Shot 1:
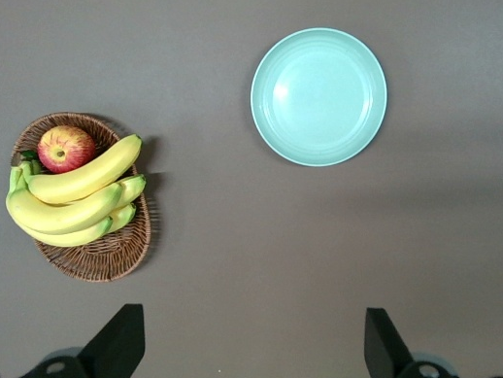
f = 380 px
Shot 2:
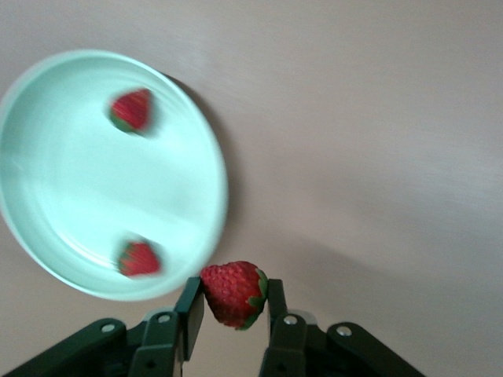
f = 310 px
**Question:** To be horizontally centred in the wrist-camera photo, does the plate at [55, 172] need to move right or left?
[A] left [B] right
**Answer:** B

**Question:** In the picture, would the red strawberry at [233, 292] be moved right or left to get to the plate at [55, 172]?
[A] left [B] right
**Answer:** A

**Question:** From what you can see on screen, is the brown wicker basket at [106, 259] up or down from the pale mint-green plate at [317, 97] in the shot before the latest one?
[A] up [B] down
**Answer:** B

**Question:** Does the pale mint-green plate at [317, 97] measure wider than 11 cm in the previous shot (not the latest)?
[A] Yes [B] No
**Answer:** A

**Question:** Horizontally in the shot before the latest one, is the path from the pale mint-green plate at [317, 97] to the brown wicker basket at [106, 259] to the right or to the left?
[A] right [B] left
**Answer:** B

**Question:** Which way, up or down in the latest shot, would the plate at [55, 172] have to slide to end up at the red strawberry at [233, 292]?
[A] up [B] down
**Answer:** B

